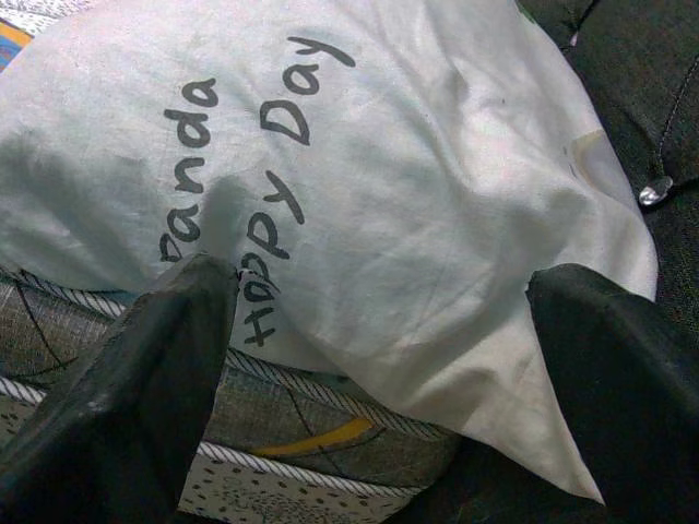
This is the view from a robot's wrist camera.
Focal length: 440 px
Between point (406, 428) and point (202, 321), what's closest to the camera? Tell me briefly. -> The nearer one is point (202, 321).
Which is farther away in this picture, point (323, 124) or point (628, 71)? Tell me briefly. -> Point (628, 71) is the farther one.
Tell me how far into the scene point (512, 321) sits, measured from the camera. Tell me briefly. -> About 7.2 inches from the camera.
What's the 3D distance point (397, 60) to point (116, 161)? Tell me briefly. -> Roughly 4.8 inches.
